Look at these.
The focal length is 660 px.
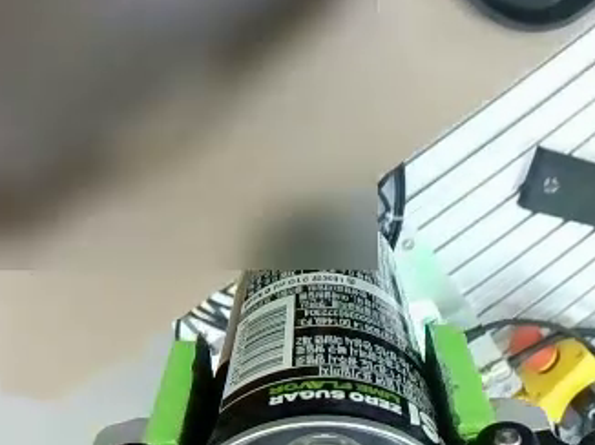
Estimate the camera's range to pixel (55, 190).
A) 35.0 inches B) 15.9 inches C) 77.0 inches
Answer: B)
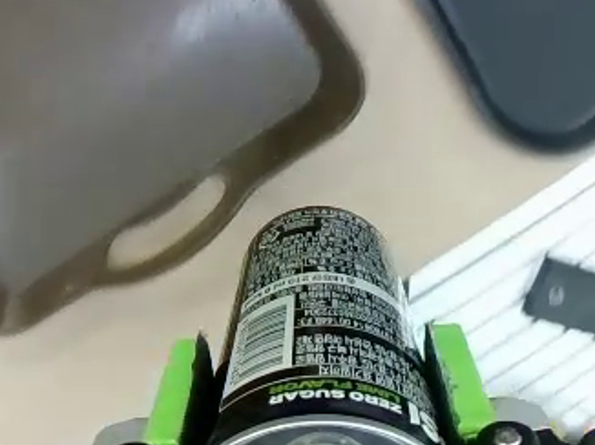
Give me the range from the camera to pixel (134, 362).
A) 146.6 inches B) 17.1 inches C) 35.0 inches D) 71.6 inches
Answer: B)
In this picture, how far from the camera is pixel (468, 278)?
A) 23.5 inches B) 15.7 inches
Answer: A)
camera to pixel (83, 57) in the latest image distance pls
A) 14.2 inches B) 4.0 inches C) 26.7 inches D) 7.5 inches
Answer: A)
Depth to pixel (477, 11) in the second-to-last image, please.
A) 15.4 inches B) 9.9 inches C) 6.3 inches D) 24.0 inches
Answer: A)
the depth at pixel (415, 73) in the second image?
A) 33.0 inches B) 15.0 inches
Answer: B)
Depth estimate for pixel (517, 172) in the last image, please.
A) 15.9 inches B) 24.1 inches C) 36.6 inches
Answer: A)
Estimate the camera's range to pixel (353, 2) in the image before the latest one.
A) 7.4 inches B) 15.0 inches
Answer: B)
